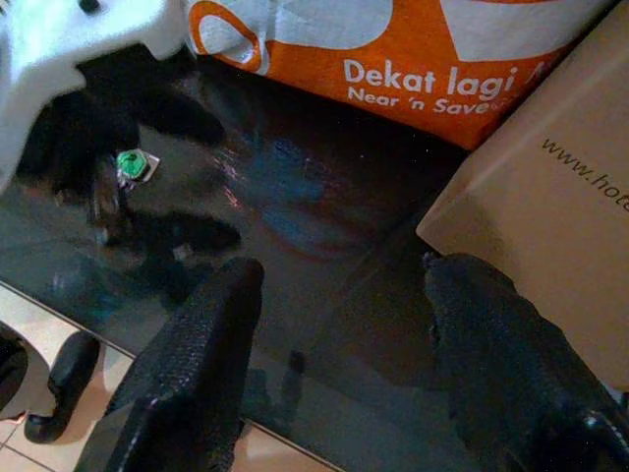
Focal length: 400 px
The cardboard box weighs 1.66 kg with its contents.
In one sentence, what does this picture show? Two black gripper fingers reach over a dark, glossy surface with an orange and white printed bag and a brown cardboard box on it, while part of a white device with dark fingers shows at the upper left.
between the orange bag at column 413, row 59 and the surface at column 208, row 167 which is further from camera Looks like the surface at column 208, row 167.
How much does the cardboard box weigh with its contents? 1.66 kg
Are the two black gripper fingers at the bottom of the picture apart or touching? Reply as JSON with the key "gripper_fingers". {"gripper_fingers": "apart"}
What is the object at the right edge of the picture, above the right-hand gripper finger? It is a plain brown cardboard box with dark printed lettering on its side.
Give the depth of the surface at column 109, row 208 relative to the camera. About 25.4 cm from the camera.
